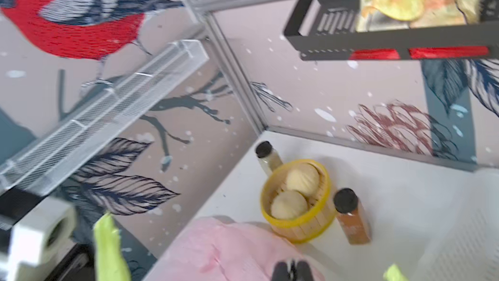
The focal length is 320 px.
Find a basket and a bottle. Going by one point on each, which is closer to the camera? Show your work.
Basket: pixel (301, 229), depth ≈ 64.4 cm
Bottle: pixel (352, 217), depth ≈ 56.9 cm
Depths: 56.9 < 64.4
Closer: bottle
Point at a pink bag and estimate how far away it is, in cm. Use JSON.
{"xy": [208, 275], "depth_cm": 68.0}
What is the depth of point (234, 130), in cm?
101.9
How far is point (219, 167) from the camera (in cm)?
98.5
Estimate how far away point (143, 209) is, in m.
0.818
